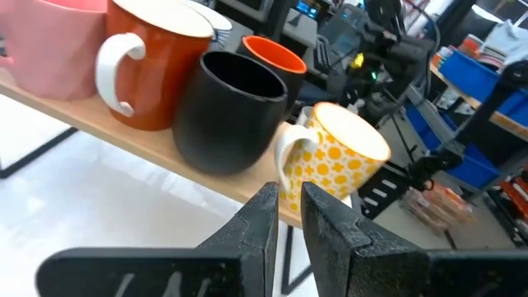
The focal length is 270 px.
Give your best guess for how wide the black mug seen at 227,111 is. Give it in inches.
3.5 inches.
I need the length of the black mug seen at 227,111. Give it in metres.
0.129 metres.
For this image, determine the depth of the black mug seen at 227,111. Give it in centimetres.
22.6 centimetres.
